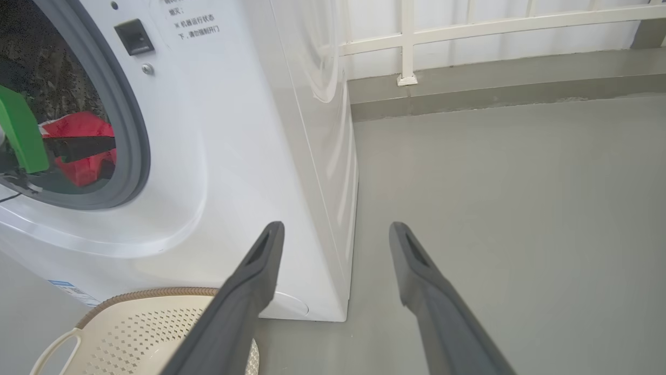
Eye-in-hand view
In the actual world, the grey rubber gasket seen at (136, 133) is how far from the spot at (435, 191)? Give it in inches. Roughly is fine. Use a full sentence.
The spot at (435, 191) lies at a distance from the grey rubber gasket seen at (136, 133) of about 22 inches.

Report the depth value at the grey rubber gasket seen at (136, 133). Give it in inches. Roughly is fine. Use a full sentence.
In this image, the depth of the grey rubber gasket seen at (136, 133) is roughly 9 inches.

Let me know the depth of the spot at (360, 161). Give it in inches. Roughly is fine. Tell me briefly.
The depth at the spot at (360, 161) is 28 inches.

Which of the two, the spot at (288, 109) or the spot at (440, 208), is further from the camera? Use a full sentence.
Given the spot at (288, 109) and the spot at (440, 208), the farther one from the lens is the spot at (440, 208).

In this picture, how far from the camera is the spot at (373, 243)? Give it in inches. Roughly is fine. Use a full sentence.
The spot at (373, 243) has a depth from the camera of 20 inches.

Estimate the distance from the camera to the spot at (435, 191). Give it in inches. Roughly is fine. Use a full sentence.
From where the picture was taken, the spot at (435, 191) is about 23 inches away.

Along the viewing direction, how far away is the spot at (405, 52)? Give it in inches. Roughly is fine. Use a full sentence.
The spot at (405, 52) has a depth from the camera of 31 inches.

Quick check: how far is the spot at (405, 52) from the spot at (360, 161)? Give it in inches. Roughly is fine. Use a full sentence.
The real-world distance between the spot at (405, 52) and the spot at (360, 161) is approximately 15 inches.

